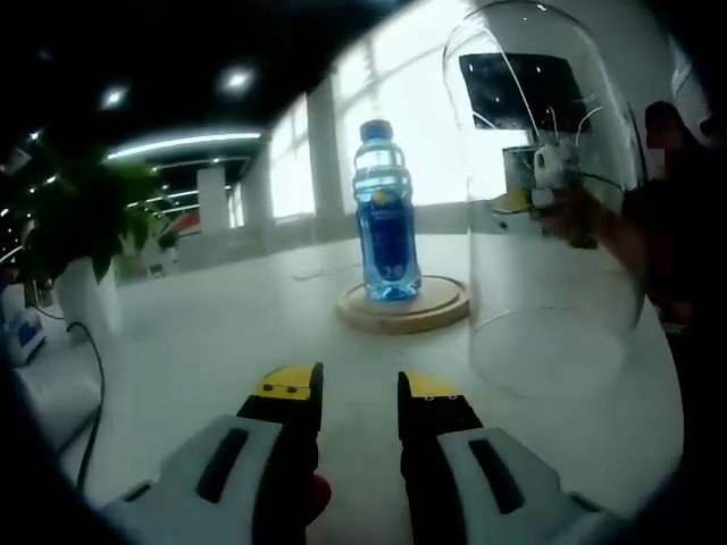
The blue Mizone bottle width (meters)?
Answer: 0.064 metres
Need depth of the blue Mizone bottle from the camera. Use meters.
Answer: 0.247 metres
